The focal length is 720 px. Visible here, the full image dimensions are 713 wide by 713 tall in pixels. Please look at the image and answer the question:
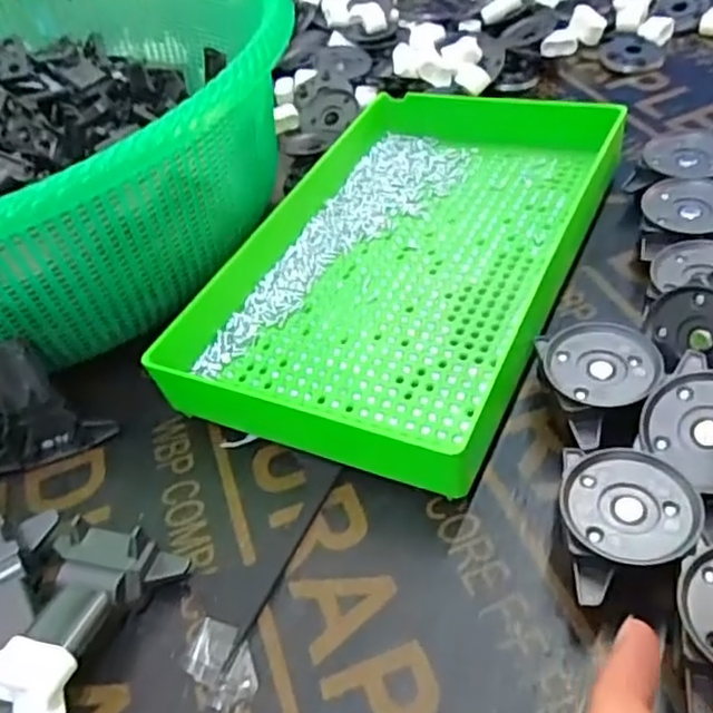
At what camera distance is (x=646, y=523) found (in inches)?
9.08

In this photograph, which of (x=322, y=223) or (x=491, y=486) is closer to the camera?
(x=491, y=486)

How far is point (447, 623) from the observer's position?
24.4 centimetres

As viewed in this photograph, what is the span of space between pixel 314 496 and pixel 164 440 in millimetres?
82

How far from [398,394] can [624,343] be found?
0.093 metres

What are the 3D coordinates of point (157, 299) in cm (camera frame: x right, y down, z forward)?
(-9.3, -2.7, 33.6)

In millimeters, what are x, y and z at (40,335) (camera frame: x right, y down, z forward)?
(-136, -9, 310)

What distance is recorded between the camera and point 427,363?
0.312 meters

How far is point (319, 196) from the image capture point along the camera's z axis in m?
0.404

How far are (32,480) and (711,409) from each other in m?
0.279

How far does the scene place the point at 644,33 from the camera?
1.652 feet

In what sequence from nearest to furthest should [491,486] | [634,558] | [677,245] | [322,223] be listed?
1. [634,558]
2. [491,486]
3. [677,245]
4. [322,223]

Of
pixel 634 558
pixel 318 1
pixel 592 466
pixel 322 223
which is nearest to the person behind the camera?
pixel 634 558

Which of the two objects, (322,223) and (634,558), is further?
(322,223)

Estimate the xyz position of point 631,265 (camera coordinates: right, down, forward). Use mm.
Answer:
(135, -45, 353)

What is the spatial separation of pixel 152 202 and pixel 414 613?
0.632 feet

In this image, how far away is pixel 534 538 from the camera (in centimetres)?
26.0

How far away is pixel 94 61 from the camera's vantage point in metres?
0.476

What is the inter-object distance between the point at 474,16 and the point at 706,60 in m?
0.174

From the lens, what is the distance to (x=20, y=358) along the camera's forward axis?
30.7cm

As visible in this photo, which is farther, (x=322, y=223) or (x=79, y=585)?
(x=322, y=223)

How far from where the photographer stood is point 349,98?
0.492 metres
